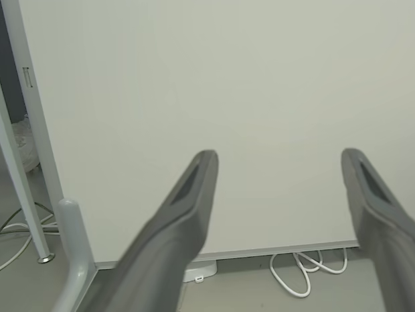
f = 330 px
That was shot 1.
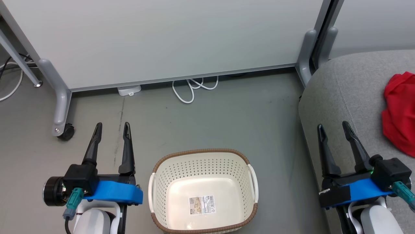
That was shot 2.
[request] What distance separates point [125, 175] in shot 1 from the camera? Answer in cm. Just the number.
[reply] 71.9
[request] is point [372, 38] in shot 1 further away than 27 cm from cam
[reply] yes
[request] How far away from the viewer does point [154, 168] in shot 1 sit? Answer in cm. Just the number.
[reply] 70.7
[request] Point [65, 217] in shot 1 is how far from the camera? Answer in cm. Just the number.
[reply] 76.1
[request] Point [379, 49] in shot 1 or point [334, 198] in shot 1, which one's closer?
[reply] point [379, 49] in shot 1
